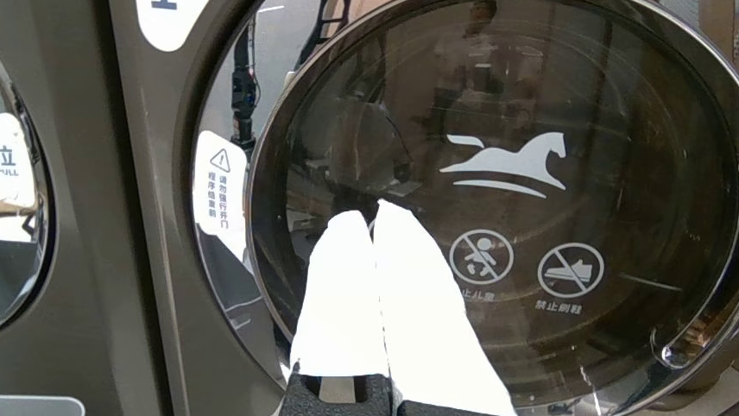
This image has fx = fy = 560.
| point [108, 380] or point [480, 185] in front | Point [480, 185]. |
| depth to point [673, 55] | 408 mm. |
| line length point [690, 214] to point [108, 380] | 674 mm. |
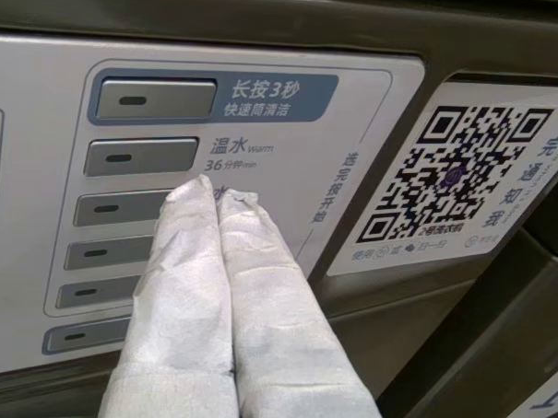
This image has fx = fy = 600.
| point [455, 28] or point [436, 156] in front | Point [455, 28]. |
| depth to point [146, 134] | 131 mm. |
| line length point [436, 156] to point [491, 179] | 41 mm. |
